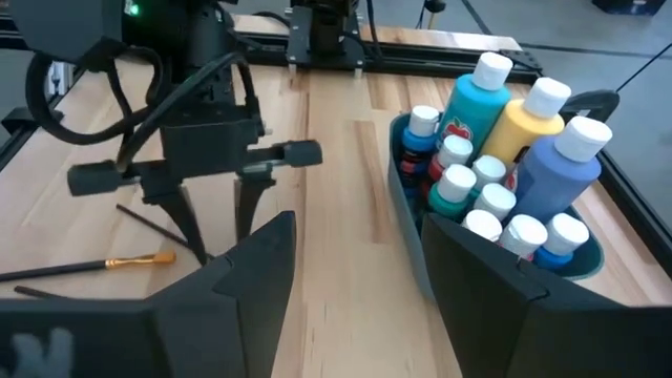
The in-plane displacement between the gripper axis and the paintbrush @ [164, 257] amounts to 17.0 cm to the left and 11.5 cm down.
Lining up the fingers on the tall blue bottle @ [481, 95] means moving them 11.9 cm to the right and 3.0 cm up.
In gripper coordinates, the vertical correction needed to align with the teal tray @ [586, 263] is 9.5 cm down.
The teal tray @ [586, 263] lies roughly 25.7 cm from the fingertips.
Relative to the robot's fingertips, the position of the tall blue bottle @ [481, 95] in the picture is higher.
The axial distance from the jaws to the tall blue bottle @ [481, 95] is 21.2 cm.
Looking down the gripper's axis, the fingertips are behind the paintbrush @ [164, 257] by 17.9 cm.
